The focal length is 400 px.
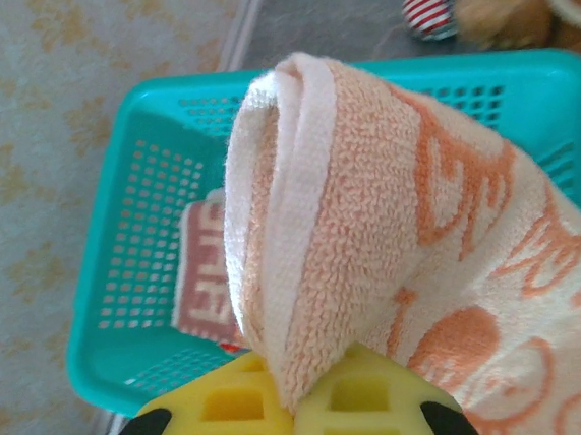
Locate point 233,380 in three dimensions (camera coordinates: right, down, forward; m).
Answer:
(-0.010, 0.029, 0.071)

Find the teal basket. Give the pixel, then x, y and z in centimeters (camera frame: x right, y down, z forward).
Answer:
(124, 301), at (-14.5, 7.3, 35.0)

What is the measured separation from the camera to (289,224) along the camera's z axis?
6.9cm

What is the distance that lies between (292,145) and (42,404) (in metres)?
0.462

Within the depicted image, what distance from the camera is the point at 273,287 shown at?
0.069 metres

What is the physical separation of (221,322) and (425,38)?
1.016 ft

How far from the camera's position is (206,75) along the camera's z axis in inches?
12.32

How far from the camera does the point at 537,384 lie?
0.121 metres

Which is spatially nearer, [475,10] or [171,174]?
[475,10]

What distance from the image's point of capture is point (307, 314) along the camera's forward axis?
2.66 inches

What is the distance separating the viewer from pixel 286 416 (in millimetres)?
64

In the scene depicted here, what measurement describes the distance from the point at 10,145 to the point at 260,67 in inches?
9.69

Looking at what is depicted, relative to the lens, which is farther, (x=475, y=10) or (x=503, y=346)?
(x=475, y=10)

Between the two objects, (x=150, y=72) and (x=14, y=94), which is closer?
(x=14, y=94)

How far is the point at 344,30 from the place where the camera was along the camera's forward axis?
0.396 m

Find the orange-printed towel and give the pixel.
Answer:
[379, 220]

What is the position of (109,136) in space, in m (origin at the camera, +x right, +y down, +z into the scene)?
(-0.181, -0.081, 0.396)

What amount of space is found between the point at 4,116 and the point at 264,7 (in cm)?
28.4

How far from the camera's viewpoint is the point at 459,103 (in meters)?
0.268
